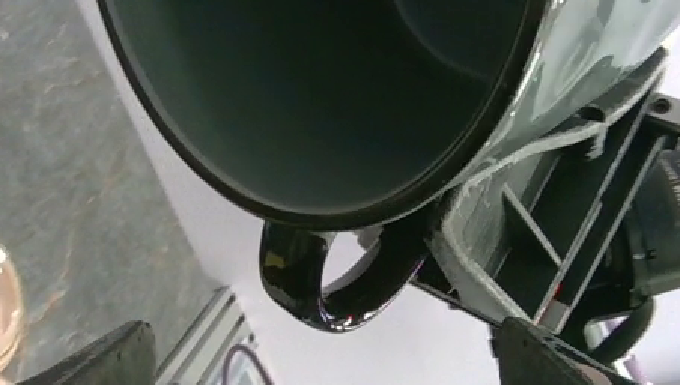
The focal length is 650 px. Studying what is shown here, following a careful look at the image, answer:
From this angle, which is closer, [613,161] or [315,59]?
[315,59]

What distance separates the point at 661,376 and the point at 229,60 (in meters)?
0.81

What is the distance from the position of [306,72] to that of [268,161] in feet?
0.10

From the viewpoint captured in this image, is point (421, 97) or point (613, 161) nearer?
point (421, 97)

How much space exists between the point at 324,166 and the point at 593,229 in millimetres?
125

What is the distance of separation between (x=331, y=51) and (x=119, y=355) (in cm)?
8.1

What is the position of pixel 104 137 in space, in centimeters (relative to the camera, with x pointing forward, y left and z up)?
(65.8, 23.7, 5.4)

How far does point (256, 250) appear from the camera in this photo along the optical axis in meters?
0.79

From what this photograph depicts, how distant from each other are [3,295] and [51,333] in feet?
0.66

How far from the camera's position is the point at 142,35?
0.12 m

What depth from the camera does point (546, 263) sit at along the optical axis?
19.7 cm

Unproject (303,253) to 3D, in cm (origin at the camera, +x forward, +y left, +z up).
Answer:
(12.2, 0.7, -1.2)

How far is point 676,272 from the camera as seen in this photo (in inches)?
10.74

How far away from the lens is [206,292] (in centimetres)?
75.8

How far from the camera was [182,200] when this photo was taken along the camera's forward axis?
2.486 feet

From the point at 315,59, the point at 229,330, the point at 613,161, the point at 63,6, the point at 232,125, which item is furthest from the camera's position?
the point at 229,330

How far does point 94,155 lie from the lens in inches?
24.71

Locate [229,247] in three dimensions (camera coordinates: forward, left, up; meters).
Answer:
(0.782, 0.134, -0.067)

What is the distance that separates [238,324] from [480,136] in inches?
29.38

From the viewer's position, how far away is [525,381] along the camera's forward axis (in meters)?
0.13

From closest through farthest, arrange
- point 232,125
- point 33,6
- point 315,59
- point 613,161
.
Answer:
1. point 232,125
2. point 315,59
3. point 613,161
4. point 33,6

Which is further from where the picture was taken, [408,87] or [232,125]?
[408,87]

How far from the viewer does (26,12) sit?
601 millimetres
